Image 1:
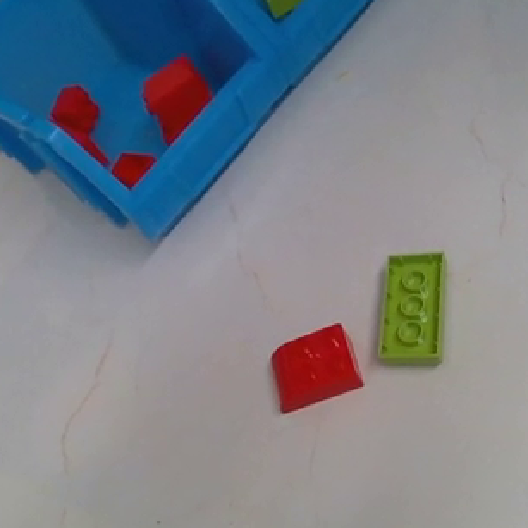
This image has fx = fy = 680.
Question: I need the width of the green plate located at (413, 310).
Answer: around 0.03 m

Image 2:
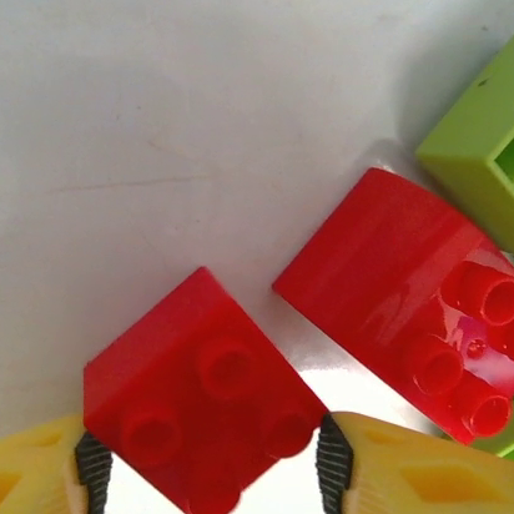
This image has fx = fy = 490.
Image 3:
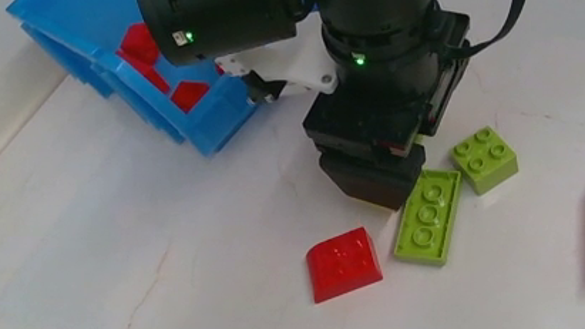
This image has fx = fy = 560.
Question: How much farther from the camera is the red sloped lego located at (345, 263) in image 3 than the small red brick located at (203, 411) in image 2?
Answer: 0.27 m

